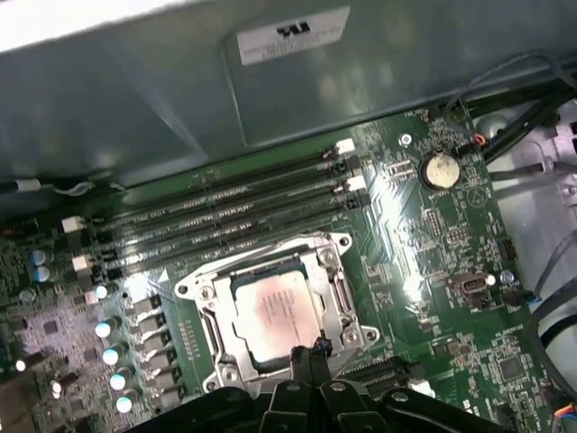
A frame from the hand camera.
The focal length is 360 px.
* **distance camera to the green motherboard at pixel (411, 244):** 20.9 cm
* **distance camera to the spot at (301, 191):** 20.4 cm
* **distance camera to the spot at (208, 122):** 14.5 cm
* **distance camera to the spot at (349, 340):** 19.9 cm
